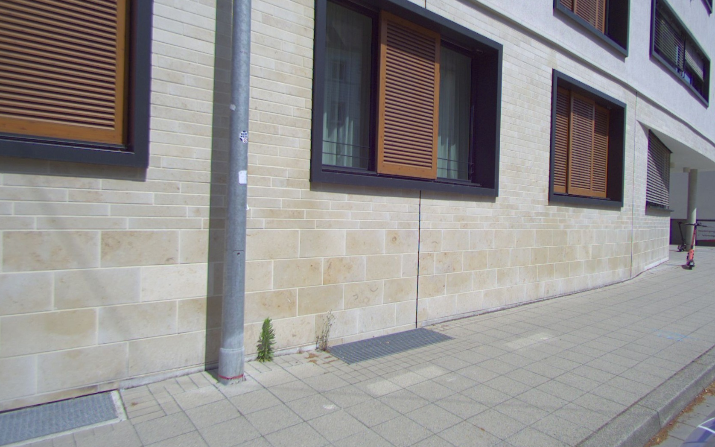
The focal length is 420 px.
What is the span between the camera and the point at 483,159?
5.91 meters

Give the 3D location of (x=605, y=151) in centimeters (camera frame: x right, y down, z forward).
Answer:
(510, -143, 852)

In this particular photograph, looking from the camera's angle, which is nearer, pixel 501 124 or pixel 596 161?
pixel 501 124

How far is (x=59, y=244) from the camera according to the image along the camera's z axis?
9.85 feet

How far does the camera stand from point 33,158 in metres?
2.89

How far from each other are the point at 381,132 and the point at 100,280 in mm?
3057

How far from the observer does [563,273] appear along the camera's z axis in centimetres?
707

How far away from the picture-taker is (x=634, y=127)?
889 cm

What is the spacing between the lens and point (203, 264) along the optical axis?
11.7 feet

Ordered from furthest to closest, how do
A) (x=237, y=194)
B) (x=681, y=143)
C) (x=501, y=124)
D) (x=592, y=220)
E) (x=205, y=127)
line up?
(x=681, y=143) → (x=592, y=220) → (x=501, y=124) → (x=205, y=127) → (x=237, y=194)

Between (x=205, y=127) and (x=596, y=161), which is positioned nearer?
(x=205, y=127)

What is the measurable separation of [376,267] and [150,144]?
247 cm

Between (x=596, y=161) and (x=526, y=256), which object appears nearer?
(x=526, y=256)

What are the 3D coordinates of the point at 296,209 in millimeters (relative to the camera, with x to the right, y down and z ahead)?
(-575, -124, 4042)

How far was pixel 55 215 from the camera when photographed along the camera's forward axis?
2.99 metres

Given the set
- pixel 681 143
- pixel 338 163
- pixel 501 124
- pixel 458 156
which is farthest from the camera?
pixel 681 143

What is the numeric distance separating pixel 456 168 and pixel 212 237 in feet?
12.7

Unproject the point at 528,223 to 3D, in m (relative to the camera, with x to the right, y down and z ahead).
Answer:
(2.60, -0.01, 6.37)

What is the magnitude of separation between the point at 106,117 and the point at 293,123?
1499mm

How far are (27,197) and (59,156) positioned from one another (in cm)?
33

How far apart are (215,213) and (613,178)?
324 inches

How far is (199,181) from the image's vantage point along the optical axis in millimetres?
3523

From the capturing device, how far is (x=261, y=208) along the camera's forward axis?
384 centimetres
